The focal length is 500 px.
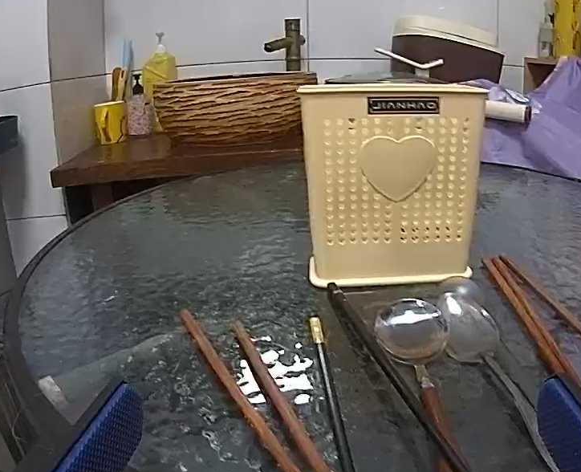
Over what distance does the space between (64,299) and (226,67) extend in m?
1.092

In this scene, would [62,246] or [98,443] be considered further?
[62,246]

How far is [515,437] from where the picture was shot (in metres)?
0.216

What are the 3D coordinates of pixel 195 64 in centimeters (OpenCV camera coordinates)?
(-27.9, -48.8, 133.6)

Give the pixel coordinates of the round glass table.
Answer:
(182,253)

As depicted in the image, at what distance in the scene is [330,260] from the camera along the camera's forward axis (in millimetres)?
387

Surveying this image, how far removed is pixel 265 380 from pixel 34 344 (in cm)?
18.6

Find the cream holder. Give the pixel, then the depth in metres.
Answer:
[395,181], 0.359 metres

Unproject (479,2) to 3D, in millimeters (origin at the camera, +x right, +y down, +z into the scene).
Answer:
(567, -727, 1314)

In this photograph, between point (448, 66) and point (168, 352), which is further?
point (448, 66)

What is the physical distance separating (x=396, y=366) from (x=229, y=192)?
462 millimetres

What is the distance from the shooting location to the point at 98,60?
124.4 cm

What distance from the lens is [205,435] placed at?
23.8cm

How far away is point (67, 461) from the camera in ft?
0.259

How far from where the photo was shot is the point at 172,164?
3.164 ft

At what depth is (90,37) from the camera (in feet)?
3.812

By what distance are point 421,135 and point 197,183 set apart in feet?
1.585

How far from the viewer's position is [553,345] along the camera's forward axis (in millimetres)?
276

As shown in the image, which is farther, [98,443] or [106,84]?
[106,84]
